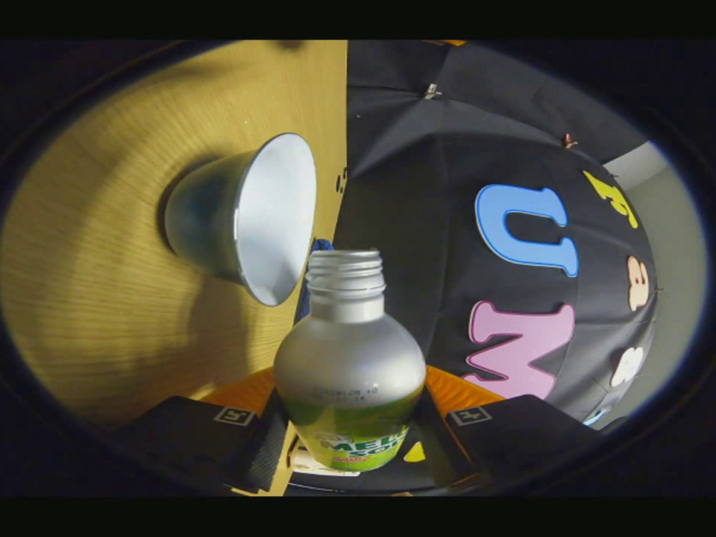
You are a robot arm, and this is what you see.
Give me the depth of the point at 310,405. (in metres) 0.081 metres.
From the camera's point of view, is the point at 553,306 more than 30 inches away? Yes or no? No.
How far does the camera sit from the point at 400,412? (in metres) 0.086 metres.
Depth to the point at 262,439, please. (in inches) 2.4 inches.
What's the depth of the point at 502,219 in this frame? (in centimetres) 59.5 centimetres.
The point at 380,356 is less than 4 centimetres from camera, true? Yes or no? No.
